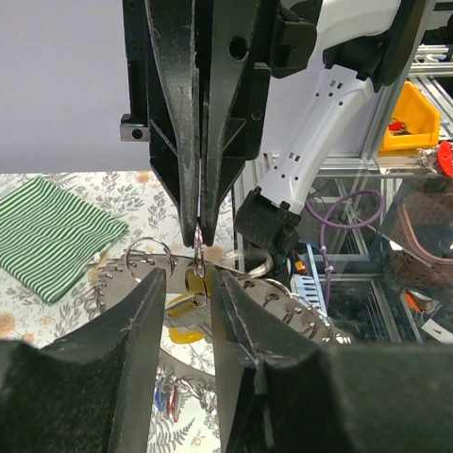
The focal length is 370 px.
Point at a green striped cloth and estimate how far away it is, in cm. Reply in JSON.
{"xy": [42, 233], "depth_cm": 68.6}
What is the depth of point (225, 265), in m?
0.629
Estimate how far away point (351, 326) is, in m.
0.542
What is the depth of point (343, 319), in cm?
55.0
